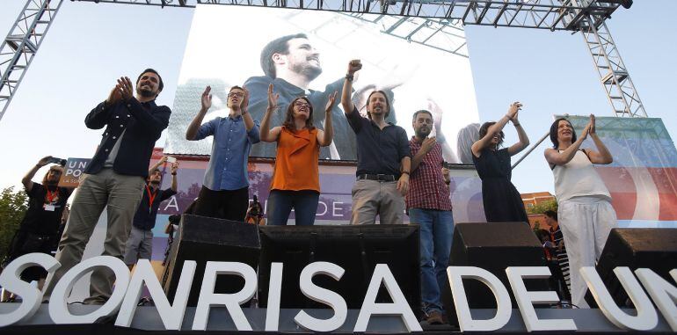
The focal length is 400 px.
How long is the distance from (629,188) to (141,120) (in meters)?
6.65

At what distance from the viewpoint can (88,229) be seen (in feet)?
8.28

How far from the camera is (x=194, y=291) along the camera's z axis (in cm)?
190

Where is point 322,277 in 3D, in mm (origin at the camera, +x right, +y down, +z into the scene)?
(-91, 617, 2229)

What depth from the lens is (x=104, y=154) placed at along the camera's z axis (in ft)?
8.77

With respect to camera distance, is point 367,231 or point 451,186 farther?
point 451,186

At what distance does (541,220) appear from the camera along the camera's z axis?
92.2 ft

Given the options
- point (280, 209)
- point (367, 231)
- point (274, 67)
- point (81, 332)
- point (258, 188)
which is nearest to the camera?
point (81, 332)

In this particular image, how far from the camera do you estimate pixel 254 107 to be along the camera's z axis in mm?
7133

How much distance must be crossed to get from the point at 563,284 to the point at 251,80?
6014 millimetres

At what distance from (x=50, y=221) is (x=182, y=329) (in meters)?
3.31

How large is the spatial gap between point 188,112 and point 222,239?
567 cm

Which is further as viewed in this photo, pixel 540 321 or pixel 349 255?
pixel 349 255

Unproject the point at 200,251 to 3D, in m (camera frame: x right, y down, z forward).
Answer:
(-0.66, 0.40, 1.89)

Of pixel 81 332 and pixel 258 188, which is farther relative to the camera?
pixel 258 188

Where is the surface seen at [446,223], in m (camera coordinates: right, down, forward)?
(0.79, 0.41, 2.92)

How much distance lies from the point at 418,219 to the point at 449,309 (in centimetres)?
87

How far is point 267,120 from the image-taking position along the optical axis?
305cm

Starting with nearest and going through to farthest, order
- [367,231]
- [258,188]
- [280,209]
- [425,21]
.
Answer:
[367,231]
[280,209]
[258,188]
[425,21]

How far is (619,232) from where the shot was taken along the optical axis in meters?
2.07

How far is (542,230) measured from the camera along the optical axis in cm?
543

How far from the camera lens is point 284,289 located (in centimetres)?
216

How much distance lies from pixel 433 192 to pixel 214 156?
172cm
